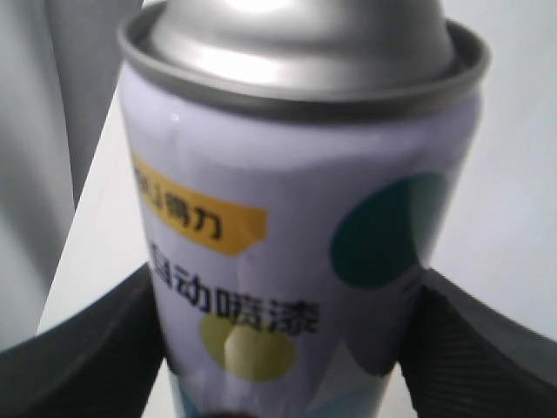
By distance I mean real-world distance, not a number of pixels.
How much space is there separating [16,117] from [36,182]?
117 millimetres

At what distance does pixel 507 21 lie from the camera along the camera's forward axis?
22.6cm

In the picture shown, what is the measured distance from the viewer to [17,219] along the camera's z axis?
2.425ft

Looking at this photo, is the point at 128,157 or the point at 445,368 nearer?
the point at 445,368

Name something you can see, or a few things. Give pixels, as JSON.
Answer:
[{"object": "can", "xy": [296, 226]}]

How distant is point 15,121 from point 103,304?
0.705 metres

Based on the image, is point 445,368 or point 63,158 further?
point 63,158

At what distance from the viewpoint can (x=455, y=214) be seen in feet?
0.770

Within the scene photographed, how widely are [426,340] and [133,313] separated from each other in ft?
0.217

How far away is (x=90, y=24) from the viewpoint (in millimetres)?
703

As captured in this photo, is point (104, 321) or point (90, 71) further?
point (90, 71)

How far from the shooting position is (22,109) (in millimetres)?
677

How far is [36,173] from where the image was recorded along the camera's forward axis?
2.401ft

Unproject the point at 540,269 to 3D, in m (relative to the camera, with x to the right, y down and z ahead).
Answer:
(0.127, 0.038, 0.208)

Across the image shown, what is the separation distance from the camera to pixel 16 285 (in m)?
0.780

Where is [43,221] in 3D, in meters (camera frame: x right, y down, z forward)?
(-0.418, 0.057, 0.771)

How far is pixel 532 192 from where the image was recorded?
0.213 metres
